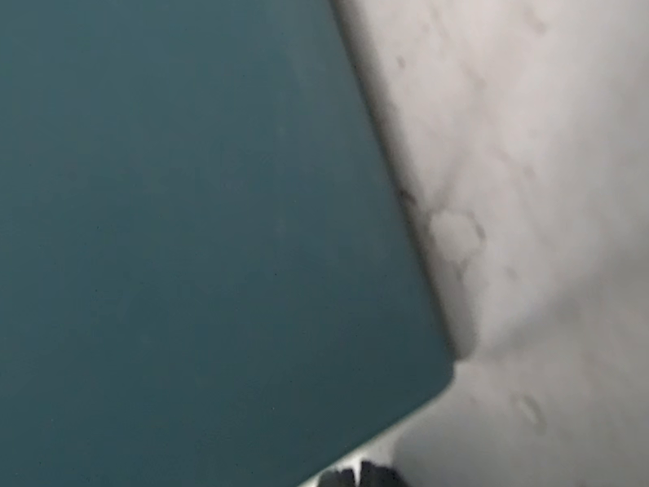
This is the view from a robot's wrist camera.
Estimate depth: the surface at (481, 289).
[A] 29 mm [B] 61 mm
B
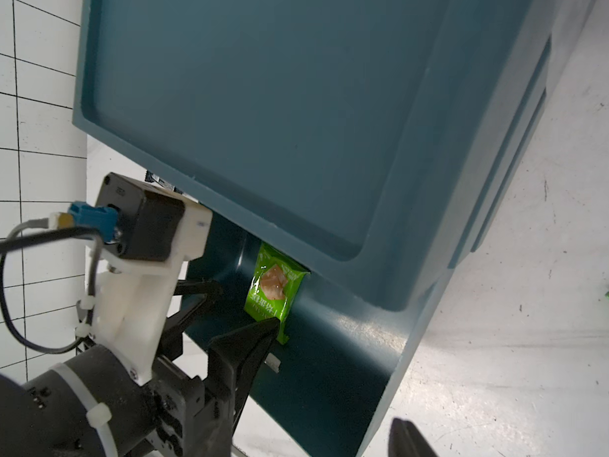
Estimate depth: the surface at (556, 99).
[A] 1798 mm [B] 472 mm [C] 921 mm [D] 242 mm
D
